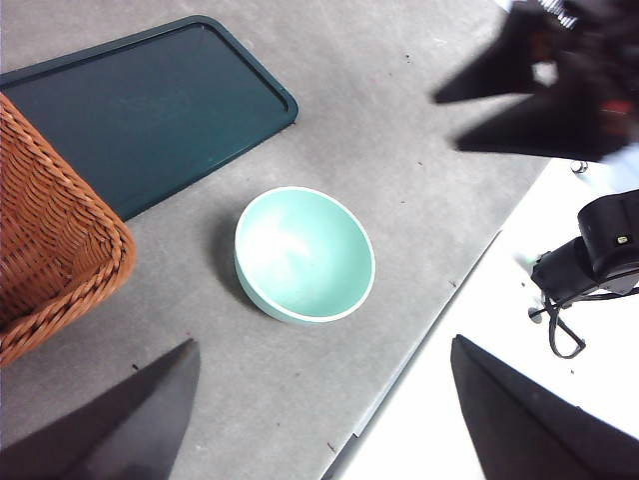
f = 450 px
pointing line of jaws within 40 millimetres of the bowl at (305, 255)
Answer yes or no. no
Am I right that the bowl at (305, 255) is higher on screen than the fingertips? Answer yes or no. yes
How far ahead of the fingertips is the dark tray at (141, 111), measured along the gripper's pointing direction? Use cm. approx. 33.1 centimetres
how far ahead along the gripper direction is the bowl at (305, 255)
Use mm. approx. 292 millimetres
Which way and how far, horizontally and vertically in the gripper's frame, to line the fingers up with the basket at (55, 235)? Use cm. 19.1 centimetres left, 3.7 centimetres down
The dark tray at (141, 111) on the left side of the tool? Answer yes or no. yes
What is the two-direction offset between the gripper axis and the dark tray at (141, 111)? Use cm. 17.3 centimetres left, 3.5 centimetres up
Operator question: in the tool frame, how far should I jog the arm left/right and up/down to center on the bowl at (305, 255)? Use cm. 2.2 centimetres left, 9.2 centimetres down
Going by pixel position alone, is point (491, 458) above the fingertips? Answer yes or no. no
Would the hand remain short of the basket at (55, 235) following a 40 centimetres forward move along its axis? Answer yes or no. no
